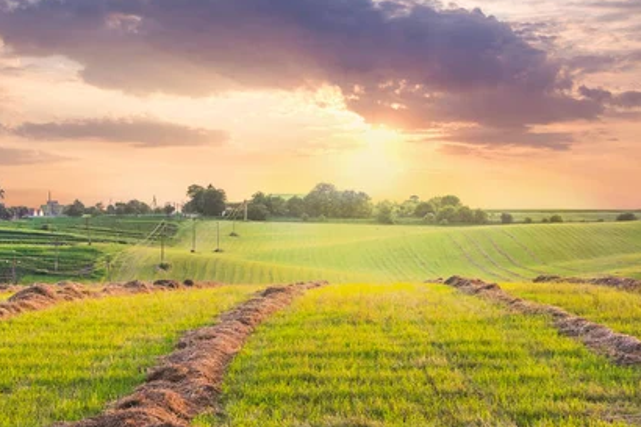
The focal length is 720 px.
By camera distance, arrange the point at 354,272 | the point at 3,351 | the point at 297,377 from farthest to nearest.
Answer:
the point at 354,272 > the point at 3,351 > the point at 297,377

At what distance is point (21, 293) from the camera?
87.1 ft

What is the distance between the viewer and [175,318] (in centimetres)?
2117

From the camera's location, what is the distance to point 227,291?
1290 inches

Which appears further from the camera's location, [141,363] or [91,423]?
[141,363]

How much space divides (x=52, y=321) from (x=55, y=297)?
6518 mm

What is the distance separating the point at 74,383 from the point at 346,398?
4.87m

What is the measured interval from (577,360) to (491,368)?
2.00 metres

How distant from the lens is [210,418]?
10.3 m

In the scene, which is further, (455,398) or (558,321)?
(558,321)

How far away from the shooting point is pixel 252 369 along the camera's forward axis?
13.6m

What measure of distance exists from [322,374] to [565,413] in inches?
169

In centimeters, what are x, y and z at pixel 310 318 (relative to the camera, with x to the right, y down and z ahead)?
(-30, 310, 2128)

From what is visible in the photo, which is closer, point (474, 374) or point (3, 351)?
point (474, 374)

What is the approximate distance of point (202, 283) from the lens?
42.9m

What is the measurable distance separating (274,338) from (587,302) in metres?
12.6

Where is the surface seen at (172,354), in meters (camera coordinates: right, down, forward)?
(-3.03, 2.89, 14.81)

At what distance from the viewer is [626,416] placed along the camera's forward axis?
33.7 ft

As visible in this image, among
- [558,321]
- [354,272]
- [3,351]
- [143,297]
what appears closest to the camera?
[3,351]

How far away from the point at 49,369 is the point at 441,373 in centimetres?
737

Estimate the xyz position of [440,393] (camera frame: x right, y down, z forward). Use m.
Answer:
(1.92, 2.89, 11.53)

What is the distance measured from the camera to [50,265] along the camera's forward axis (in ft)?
253

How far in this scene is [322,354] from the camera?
49.5 feet
